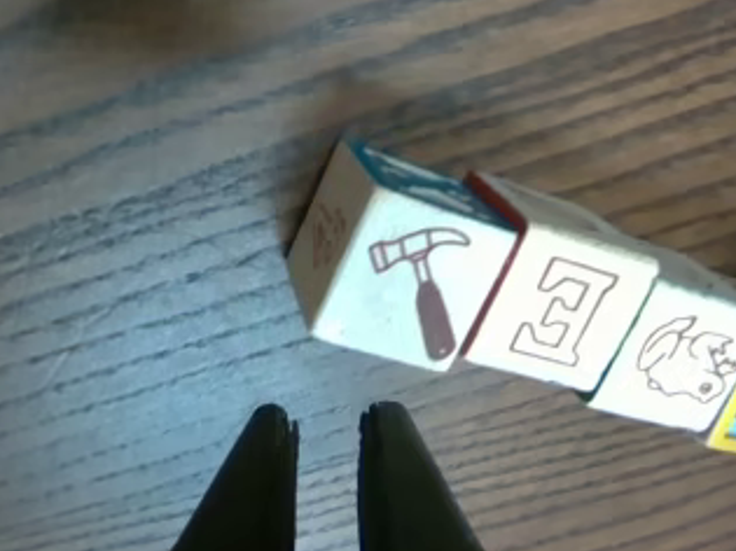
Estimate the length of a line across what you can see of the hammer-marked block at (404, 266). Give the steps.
True size ≈ 3.7 cm
Endpoints: (305, 222), (482, 301)
Size in the image = sqrt((482 - 305)^2 + (301 - 222)^2) = 194 px
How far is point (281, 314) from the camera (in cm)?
16.5
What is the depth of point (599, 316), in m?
0.143
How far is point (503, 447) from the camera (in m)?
0.190
